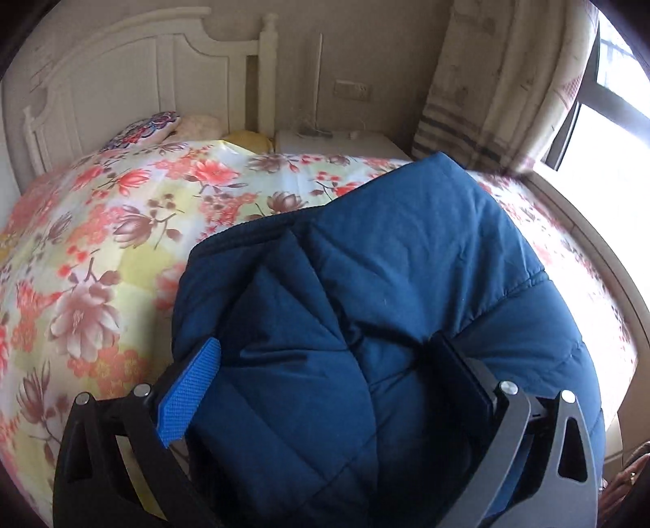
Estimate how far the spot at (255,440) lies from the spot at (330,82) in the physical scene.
approx 116.9 centimeters

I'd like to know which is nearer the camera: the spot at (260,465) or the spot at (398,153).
It's the spot at (260,465).

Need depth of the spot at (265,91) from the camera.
Maybe 82.3 centimeters.

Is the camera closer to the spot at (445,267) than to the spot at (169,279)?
Yes.

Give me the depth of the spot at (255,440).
Roughly 7.5 centimeters from the viewpoint.

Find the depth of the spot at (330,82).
It's about 86.4 centimeters away.

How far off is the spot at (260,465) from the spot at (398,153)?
The distance is about 105.0 centimeters.

